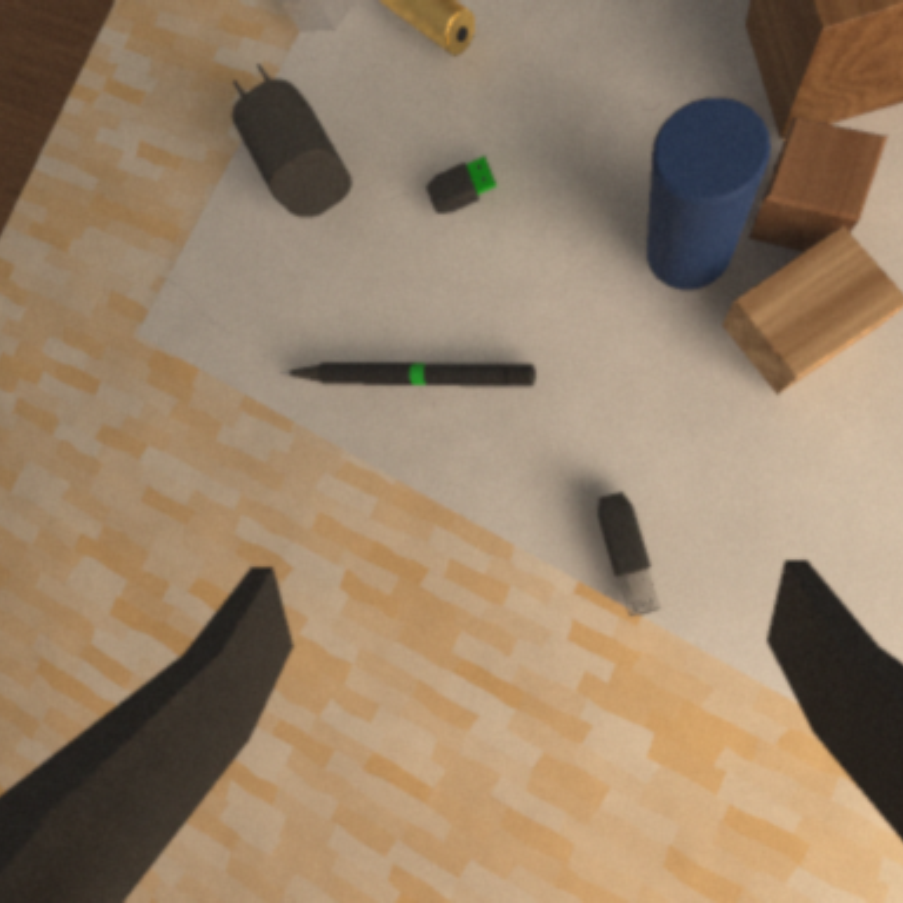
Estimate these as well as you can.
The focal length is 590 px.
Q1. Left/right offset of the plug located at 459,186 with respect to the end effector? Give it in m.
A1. Left: 0.028 metres.

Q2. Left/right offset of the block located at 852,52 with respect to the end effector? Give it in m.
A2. Right: 0.108 metres.

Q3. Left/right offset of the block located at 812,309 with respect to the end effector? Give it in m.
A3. Right: 0.096 metres.

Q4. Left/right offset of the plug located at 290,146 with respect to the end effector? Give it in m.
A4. Left: 0.094 metres.

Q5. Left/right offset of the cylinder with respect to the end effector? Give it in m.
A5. Right: 0.050 metres.

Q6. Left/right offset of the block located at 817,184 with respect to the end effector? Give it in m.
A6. Right: 0.098 metres.

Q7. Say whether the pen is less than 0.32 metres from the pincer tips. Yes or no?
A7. Yes.

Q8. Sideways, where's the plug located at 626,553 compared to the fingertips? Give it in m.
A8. Right: 0.037 metres.

